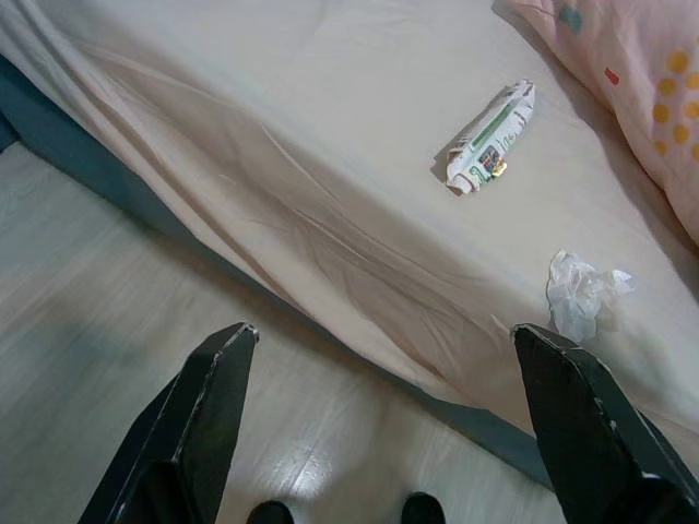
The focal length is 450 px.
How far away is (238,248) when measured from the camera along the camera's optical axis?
466mm

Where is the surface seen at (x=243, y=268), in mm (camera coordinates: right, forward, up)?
(-113, 482, -13)

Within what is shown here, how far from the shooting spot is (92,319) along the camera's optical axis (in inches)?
26.65

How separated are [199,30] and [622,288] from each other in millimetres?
405

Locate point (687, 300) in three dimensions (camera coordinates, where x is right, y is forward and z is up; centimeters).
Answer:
(31.5, 40.7, -4.2)

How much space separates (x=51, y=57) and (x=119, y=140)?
0.278ft

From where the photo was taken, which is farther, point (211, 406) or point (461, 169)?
point (461, 169)

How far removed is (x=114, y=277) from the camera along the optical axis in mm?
704

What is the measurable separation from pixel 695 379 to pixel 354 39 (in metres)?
0.42

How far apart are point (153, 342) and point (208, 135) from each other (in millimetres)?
417

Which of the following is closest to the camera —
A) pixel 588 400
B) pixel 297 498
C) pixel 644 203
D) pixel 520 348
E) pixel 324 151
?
pixel 588 400

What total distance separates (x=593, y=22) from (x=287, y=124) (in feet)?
1.00

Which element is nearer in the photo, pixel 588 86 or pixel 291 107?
pixel 291 107

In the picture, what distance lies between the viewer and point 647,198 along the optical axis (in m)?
0.44

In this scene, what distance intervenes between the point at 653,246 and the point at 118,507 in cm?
48.5

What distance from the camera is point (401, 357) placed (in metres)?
0.49

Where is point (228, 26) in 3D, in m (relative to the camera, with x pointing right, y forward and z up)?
(-0.101, 0.379, 0.195)

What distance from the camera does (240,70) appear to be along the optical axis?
0.36 meters

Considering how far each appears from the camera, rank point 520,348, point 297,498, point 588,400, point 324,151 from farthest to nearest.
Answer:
point 297,498, point 324,151, point 520,348, point 588,400

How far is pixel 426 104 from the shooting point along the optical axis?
1.329ft

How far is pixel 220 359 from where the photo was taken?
88 millimetres

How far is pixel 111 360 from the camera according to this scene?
663 mm

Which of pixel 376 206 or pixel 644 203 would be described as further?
pixel 644 203
